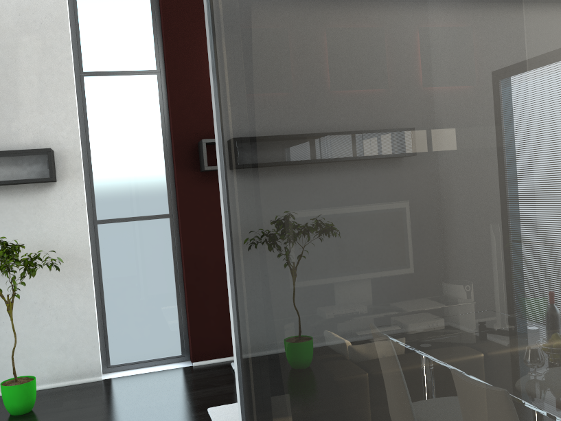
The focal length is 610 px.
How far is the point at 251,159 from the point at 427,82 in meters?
0.90

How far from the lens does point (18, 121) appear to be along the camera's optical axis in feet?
19.0

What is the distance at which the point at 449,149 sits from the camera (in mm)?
650

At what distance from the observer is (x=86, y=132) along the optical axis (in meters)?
6.16

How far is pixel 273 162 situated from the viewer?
135 centimetres

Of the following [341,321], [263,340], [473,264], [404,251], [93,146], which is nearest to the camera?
[473,264]

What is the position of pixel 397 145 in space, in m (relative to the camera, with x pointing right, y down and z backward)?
(0.15, -0.08, -0.76)

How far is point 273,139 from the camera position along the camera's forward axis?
1.33m

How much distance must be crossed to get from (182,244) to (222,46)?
4.60m

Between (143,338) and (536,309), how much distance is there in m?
6.16

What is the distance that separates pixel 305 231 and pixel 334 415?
1.12 feet

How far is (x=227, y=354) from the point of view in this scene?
20.8 ft

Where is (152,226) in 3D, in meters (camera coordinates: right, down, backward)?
(-1.34, 0.16, -6.34)

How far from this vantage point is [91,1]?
6.16m

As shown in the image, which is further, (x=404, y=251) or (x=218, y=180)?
(x=218, y=180)

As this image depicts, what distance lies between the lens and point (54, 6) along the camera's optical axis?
19.2ft

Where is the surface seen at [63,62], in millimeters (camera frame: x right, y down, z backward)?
(-2098, -1434, -5894)

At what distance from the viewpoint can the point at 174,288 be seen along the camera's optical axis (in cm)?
641

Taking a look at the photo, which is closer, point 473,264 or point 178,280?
point 473,264

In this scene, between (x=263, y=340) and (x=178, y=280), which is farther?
(x=178, y=280)

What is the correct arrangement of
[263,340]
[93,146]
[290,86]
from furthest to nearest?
[93,146]
[263,340]
[290,86]

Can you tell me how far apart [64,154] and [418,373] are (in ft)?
18.6

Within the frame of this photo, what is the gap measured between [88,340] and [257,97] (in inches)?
202
